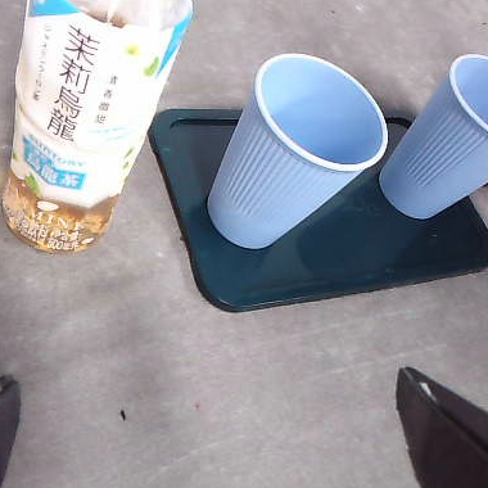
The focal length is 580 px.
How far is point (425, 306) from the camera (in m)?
0.43
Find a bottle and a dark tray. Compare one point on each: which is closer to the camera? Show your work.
Bottle: at (107, 19), depth: about 21.9 cm
Dark tray: at (356, 247), depth: about 43.3 cm
Depths: 21.9 < 43.3
Closer to the camera: bottle
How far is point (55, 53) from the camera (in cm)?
22.8
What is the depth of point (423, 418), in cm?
10.7
